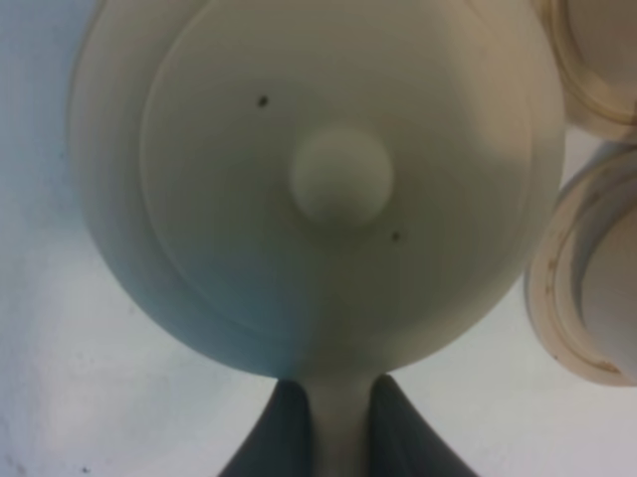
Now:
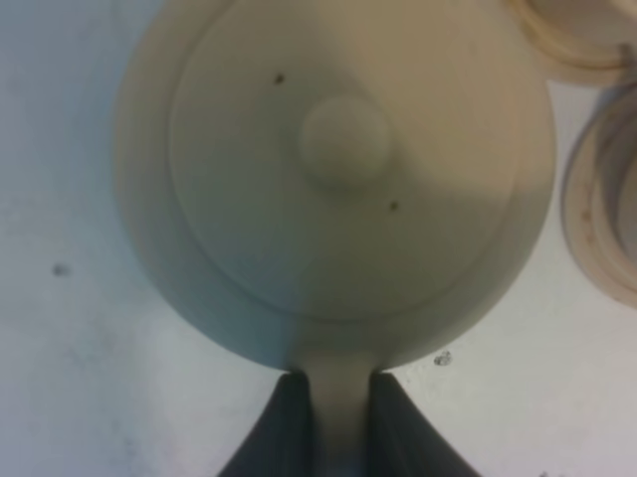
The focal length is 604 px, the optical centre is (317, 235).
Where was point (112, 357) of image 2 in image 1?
out of view
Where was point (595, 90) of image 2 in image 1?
[599, 140]
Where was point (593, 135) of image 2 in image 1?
[584, 185]
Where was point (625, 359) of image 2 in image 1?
[546, 418]
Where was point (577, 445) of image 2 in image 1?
out of view
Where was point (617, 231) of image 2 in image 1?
[577, 288]
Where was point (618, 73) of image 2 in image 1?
[626, 129]
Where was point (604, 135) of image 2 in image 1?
[594, 188]
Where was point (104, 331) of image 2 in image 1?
out of view
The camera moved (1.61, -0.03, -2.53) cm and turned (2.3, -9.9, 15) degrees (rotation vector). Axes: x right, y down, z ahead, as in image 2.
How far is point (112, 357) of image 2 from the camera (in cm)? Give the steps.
Same point in image 1: out of view, so can't triangulate
Depth ≈ 19.3 cm
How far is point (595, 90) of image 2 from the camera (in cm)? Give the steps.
Same point in image 1: (599, 140)
Lens distortion: small
Without the rotation = (599, 140) rotated by (-2.3, 9.9, -15) degrees = (698, 66)
Shift in x = 698 − 595 = 103 px
Pixels from centre = 698 − 317 = 381 px
Depth = (focal length × move right − pixels from centre × move ahead) ÷ shift = (604 × 1.61 − 381 × (-2.53)) ÷ 103 = (972.44 − (-963.93)) ÷ 103 = 1936.37 ÷ 103 = 18.8 cm
